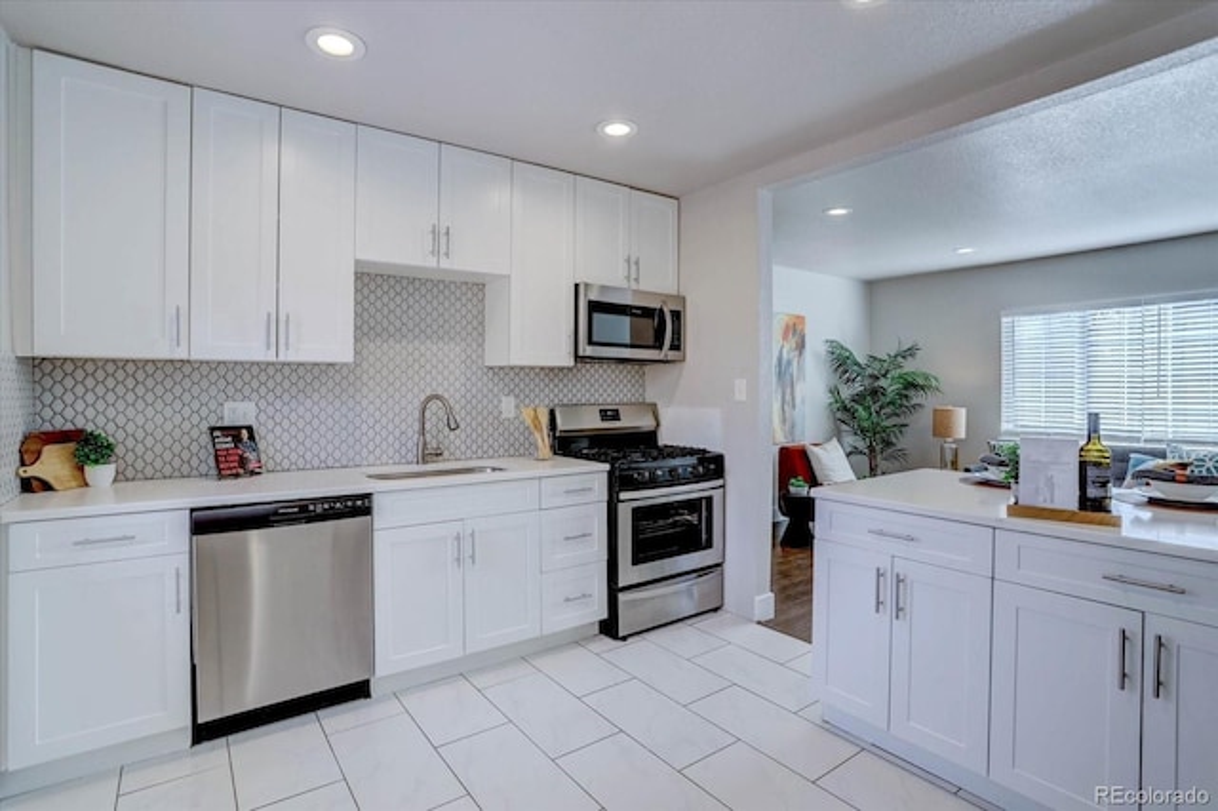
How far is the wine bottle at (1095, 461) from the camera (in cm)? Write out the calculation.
Opposite edges: (1095, 412), (1095, 512)
True size ≈ 30.6 cm
Size in the image = 512 - 412 = 100 px
Focal length ≈ 610 px
Depth = focal length × true size / size in the image = 610 × 30.6 / 100 = 186.7 cm
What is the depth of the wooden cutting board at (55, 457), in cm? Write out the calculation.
Opposite edges: (17, 472), (83, 472)
True size ≈ 24.6 cm
Size in the image = 83 - 17 = 66 px
Depth = focal length × true size / size in the image = 610 × 24.6 / 66 = 227.4 cm
